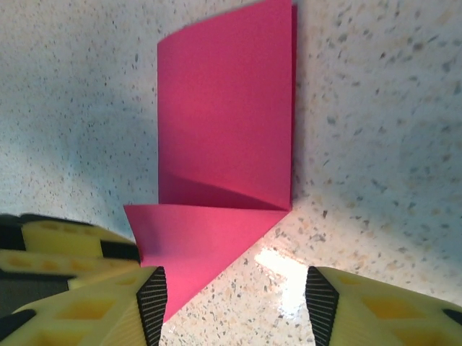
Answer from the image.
What is the depth value of the paper @ (227, 66)? In cm, please. Use a full sentence.
Answer: The distance from the camera to the paper @ (227, 66) is 15.3cm.
How much up or down, in tool terms, separates the jaws' aim from the paper @ (227, 66)? In cm, please. Use a full sentence.
Answer: According to the wrist camera, the paper @ (227, 66) sits relative to the claw's center line at 5.8cm up.
